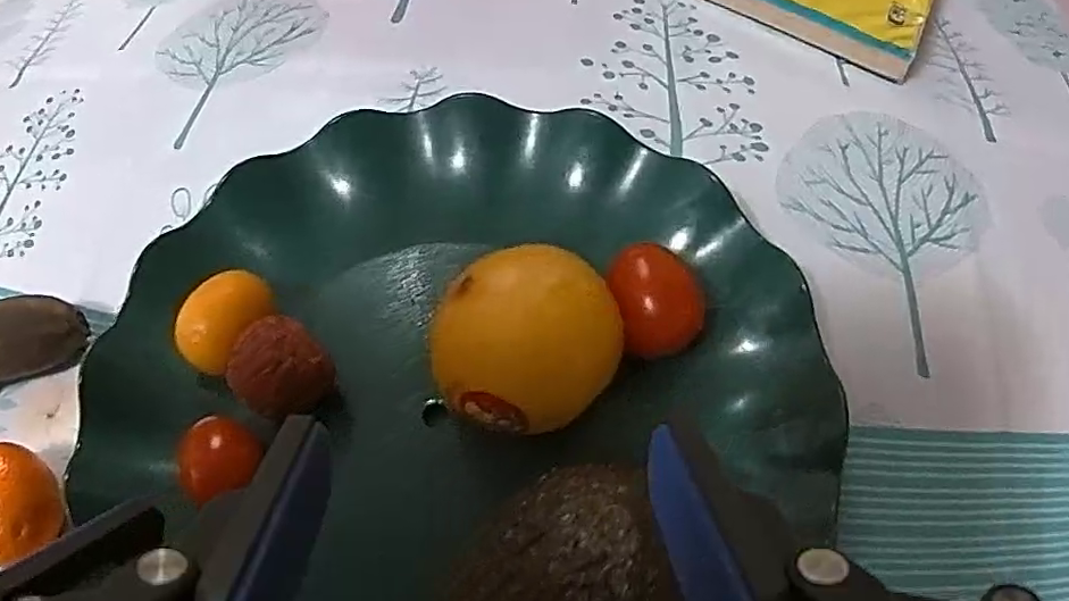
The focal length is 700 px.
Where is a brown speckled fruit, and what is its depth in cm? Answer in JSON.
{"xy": [281, 372], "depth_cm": 19.6}
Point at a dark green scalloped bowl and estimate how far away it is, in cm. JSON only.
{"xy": [357, 223], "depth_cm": 25.7}
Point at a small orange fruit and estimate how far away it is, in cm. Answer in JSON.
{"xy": [3, 495], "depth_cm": 17.6}
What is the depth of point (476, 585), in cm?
14.5
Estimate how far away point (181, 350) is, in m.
0.214
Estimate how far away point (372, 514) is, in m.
0.196
